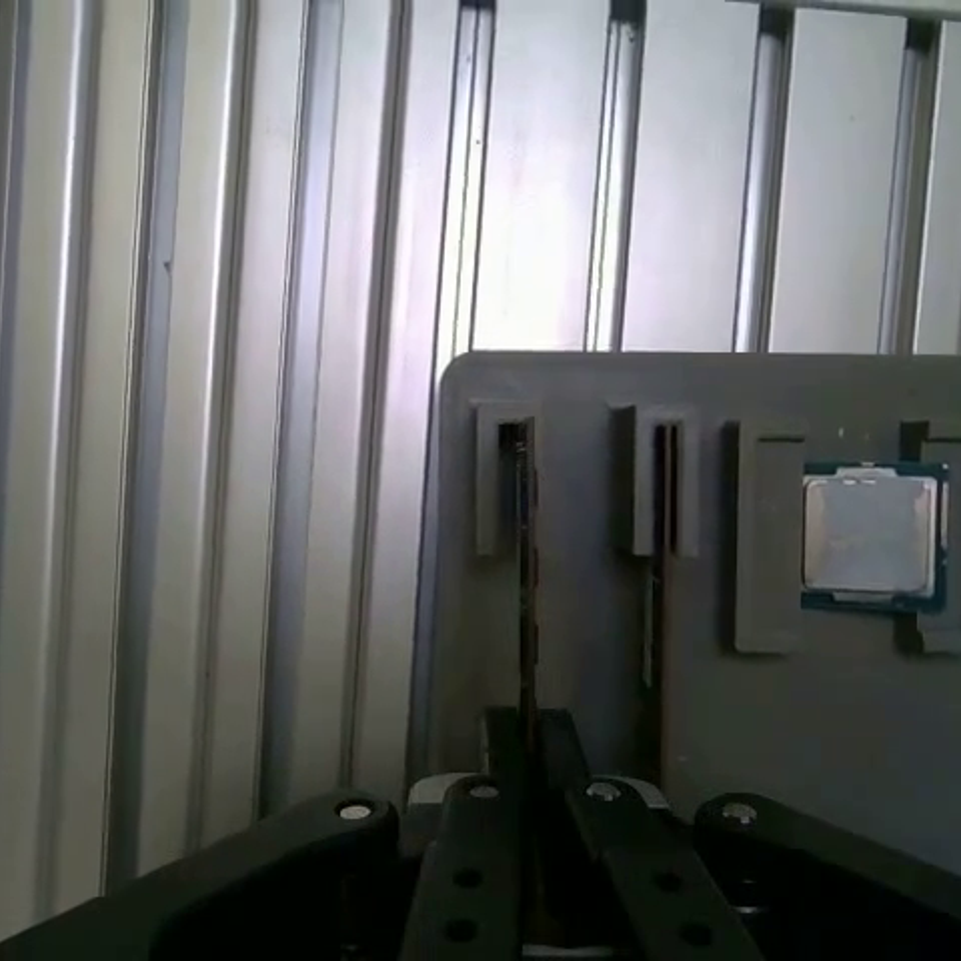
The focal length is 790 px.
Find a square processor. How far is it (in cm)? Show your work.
Pixel: (875, 519)
Opposite edges: (872, 609), (876, 463)
Size in the image = sqrt((876 - 872)**2 + (609 - 463)**2) = 146 px
Actual size ~ 3.7 cm
Distance = focal length * actual size / size in the image = 790 * 3.7 / 146 = 20.0 cm
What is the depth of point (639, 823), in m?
0.104
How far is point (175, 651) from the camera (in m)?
0.205
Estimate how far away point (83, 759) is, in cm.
20.6
